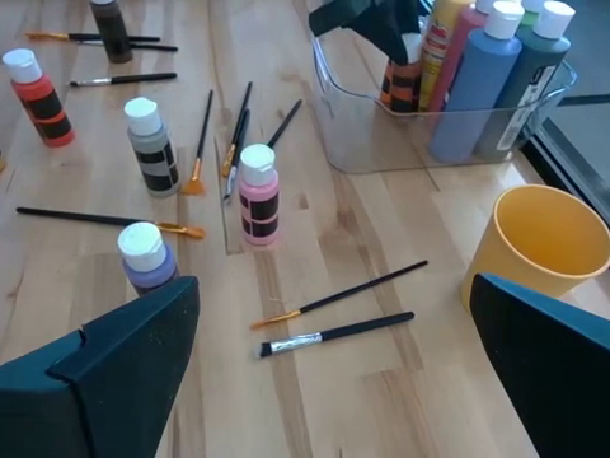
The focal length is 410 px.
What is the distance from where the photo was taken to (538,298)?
89 millimetres

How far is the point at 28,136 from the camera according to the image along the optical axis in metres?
0.461

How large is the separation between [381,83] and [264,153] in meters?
0.315

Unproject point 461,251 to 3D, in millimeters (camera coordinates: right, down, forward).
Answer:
(152, 21, 399)

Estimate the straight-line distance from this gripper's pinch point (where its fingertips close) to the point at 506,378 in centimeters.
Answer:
4.2

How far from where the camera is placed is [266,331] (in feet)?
1.110

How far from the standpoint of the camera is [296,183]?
44.0 centimetres

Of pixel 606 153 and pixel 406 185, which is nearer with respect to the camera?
pixel 406 185

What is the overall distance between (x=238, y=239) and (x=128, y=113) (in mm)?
144

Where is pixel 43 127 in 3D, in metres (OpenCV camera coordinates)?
(-0.275, -0.107, 0.432)

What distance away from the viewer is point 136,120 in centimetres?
34.5

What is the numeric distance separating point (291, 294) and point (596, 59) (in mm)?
2795

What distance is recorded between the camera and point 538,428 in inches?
3.30

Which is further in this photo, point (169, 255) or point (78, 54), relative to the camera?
point (78, 54)

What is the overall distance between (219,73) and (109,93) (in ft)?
0.465

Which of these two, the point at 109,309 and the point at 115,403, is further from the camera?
the point at 109,309

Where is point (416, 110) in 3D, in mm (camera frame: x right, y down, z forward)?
(136, -145, 502)

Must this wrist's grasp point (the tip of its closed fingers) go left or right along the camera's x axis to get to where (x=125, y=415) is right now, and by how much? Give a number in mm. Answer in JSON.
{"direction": "left", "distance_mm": 42}

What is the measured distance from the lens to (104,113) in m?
0.492

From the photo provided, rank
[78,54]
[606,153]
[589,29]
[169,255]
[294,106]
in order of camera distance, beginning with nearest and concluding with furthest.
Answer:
[169,255]
[294,106]
[78,54]
[606,153]
[589,29]

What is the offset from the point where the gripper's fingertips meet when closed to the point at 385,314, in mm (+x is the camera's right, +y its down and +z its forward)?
(58, 56, 244)

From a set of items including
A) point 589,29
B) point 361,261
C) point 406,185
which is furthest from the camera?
point 589,29

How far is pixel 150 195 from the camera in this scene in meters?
0.419

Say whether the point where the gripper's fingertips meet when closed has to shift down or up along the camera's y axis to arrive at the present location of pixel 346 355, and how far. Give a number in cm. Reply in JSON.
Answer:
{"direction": "down", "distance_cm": 8.3}

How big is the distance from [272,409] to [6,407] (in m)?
0.279

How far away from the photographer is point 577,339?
0.072 meters
